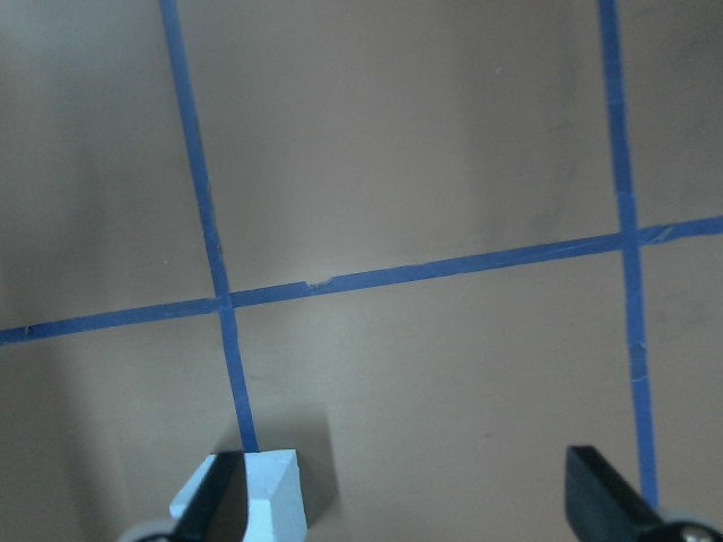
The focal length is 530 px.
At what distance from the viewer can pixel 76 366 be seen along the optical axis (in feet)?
1.15

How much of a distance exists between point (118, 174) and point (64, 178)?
0.04 metres

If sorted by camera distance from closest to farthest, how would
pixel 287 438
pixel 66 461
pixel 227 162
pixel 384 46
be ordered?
pixel 384 46, pixel 227 162, pixel 287 438, pixel 66 461

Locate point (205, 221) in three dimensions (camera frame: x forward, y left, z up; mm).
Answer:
(325, 98, 30)

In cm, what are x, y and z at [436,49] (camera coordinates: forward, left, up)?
(29.4, -4.1, 12.4)

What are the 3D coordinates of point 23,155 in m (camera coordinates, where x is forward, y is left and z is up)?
(0.332, 0.216, 0.074)

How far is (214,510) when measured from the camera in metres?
0.12

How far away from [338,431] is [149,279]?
0.509ft

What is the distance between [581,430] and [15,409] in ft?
1.23

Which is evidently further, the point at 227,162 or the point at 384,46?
the point at 227,162

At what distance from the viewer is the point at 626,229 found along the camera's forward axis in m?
0.30

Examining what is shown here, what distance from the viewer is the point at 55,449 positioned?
0.36 metres

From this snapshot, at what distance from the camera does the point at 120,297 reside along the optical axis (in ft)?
1.11

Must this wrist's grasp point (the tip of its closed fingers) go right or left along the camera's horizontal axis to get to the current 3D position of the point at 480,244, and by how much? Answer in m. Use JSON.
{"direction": "right", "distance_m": 0.057}

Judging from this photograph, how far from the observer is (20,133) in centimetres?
33.0

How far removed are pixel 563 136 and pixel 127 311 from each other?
0.29m

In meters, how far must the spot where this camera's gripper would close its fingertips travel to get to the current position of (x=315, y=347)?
0.17

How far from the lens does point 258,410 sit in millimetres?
341

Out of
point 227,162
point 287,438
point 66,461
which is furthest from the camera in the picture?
point 66,461

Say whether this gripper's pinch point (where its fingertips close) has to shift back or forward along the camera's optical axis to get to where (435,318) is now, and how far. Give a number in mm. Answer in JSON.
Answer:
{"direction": "forward", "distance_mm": 158}

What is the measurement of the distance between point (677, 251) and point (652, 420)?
0.336 ft

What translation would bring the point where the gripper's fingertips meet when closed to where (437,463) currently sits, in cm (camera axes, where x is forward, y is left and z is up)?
(17.3, -3.5, -6.4)

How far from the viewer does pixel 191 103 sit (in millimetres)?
314

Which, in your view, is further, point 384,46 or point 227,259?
point 227,259

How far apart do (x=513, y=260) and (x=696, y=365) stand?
12.3cm

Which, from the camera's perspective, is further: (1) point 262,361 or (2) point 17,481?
(2) point 17,481

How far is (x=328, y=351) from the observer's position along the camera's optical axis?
12.96 inches
